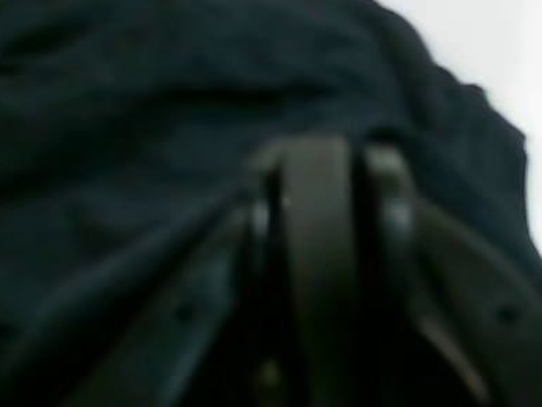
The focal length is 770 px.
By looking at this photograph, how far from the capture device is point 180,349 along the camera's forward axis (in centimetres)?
7.8

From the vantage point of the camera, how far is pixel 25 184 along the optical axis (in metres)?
0.26

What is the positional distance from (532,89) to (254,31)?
97 mm

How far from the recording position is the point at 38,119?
269 mm

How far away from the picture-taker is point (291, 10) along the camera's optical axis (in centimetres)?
27.6

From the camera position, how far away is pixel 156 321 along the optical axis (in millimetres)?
84

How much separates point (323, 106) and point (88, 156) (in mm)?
81

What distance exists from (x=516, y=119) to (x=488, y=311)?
6.96 inches

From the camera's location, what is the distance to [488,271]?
3.35 inches

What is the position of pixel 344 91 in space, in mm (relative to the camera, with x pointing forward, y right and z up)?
(263, 26, 38)

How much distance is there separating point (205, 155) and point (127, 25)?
0.06 m

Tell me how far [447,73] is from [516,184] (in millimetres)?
49

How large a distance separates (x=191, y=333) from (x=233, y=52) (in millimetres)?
199

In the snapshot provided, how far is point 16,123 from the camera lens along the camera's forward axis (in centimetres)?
27.0

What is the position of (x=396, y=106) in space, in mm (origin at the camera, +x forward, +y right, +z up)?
(257, 43, 32)

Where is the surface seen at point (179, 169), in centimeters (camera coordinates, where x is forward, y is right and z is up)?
(25.4, -2.9, 1.1)

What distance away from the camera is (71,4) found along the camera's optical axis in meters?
0.30

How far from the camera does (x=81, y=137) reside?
0.27m
